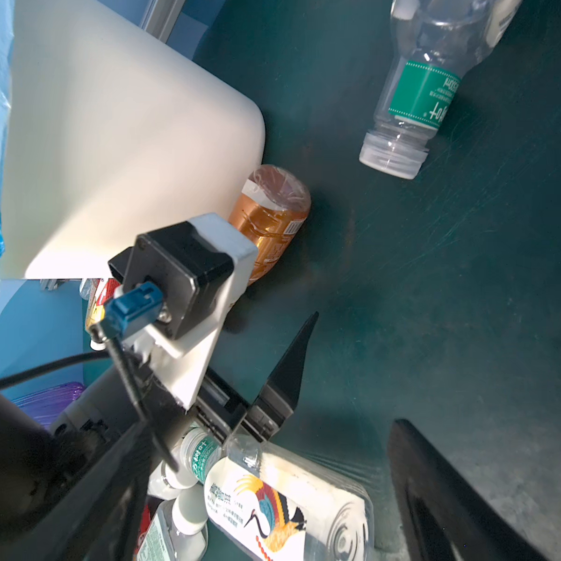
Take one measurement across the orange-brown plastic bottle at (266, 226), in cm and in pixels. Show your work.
Real size ≈ 5.4 cm
Opposite edges: (235, 205), (290, 242)
Size in the image = sqrt((290 - 235)^2 + (242 - 205)^2) = 66 px
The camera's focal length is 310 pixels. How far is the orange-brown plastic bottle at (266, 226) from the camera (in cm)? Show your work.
Depth = focal length * real size / size in the image = 310 * 5.4 / 66 = 25.4 cm
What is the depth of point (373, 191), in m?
0.243
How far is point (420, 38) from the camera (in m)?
0.172
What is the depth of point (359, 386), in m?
0.238
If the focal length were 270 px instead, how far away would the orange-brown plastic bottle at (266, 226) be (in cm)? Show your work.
Depth = focal length * real size / size in the image = 270 * 5.4 / 66 = 22.1 cm
